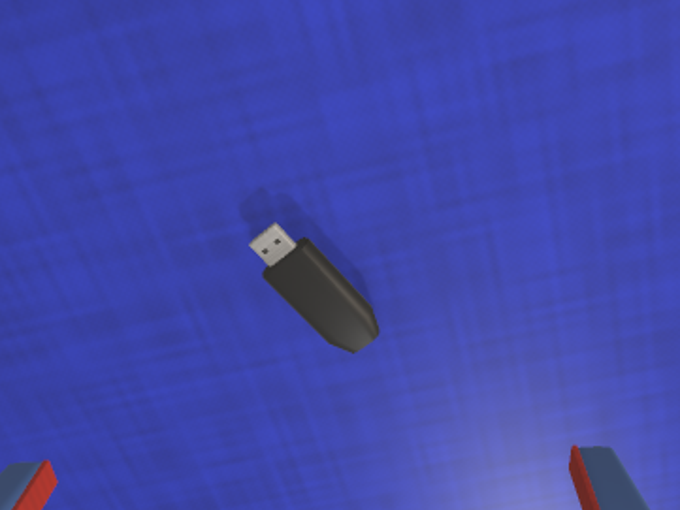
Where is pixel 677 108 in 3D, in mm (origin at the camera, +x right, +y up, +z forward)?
(71, 31, 133)

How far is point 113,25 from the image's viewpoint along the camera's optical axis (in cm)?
13.6

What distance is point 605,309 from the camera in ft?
0.500

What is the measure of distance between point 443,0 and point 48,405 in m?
0.139

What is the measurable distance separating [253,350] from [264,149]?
5.1 cm

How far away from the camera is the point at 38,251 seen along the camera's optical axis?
0.157 metres

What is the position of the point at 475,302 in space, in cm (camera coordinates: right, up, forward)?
(3.3, -1.1, 15.4)

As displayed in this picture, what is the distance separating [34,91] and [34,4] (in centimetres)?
1.7

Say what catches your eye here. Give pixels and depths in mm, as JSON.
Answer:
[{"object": "plug", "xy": [315, 290], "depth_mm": 147}]

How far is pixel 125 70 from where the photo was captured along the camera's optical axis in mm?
139

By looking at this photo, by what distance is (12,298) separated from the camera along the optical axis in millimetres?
162

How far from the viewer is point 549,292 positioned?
0.498 feet

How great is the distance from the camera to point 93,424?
177 mm

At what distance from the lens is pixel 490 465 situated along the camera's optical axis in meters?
0.174
